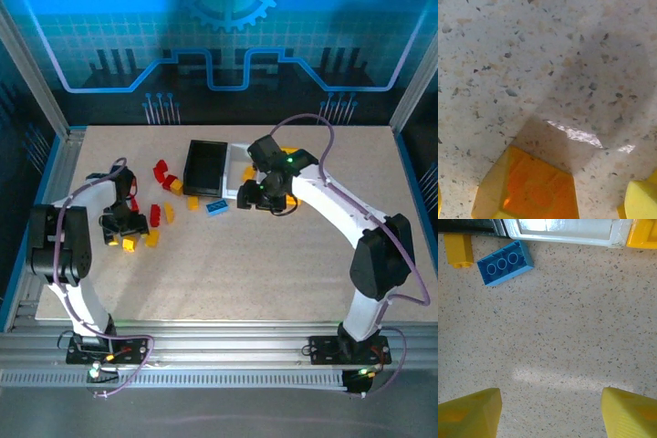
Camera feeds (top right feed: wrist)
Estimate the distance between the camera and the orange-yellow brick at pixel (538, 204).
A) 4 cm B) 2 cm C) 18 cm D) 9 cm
D) 9 cm
